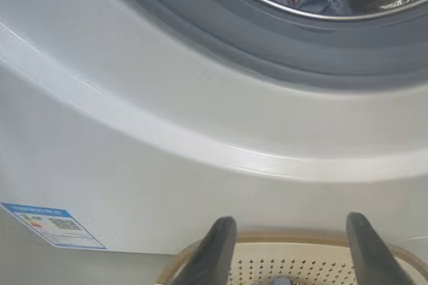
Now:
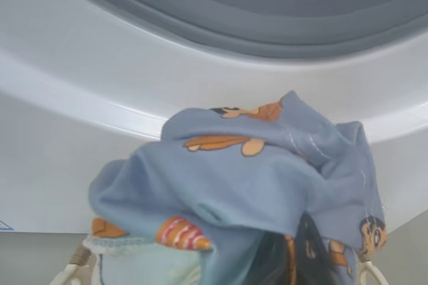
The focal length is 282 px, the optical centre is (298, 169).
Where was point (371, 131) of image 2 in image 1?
out of view
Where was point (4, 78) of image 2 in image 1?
[113, 119]
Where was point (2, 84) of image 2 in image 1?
[111, 125]
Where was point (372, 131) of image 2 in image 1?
out of view
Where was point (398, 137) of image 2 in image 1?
out of view
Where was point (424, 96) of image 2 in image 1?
out of view
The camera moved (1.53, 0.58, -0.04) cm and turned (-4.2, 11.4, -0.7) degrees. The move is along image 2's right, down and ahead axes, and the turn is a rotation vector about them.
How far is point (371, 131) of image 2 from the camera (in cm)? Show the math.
Same point in image 1: out of view, so can't triangulate
Depth ≈ 24.4 cm
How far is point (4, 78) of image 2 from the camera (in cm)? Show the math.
Same point in image 1: (113, 119)
Lens distortion: too large to triangulate
Depth ≈ 15.7 cm
